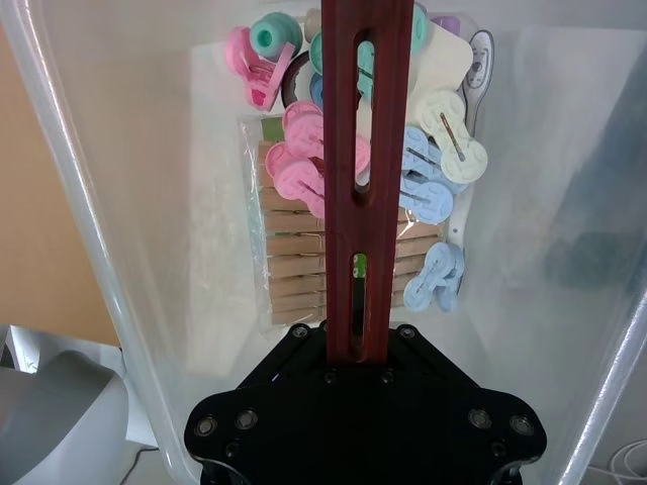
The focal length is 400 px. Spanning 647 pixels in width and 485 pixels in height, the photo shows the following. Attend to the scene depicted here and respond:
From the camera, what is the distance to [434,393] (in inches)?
4.60

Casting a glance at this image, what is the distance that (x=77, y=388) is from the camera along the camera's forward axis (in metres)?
0.514

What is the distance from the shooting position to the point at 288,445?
104 mm

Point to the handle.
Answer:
(354, 152)

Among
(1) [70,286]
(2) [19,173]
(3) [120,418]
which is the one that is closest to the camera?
(2) [19,173]

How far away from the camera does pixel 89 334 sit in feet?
1.583

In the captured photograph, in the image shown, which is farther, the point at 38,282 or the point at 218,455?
the point at 38,282

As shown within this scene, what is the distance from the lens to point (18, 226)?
0.412 m

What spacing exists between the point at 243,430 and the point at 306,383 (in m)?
0.023

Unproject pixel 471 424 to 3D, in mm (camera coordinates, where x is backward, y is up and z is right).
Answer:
(-108, -50, 41)

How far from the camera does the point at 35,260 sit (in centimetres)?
43.2

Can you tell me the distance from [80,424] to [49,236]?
0.247 meters

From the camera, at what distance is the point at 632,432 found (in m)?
1.087

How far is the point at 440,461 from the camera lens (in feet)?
0.324

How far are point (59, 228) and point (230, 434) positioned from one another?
399 millimetres

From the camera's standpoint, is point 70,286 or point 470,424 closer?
point 470,424

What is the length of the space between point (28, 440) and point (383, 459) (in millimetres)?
539

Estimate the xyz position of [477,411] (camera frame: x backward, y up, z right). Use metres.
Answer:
(-0.111, -0.048, 0.044)
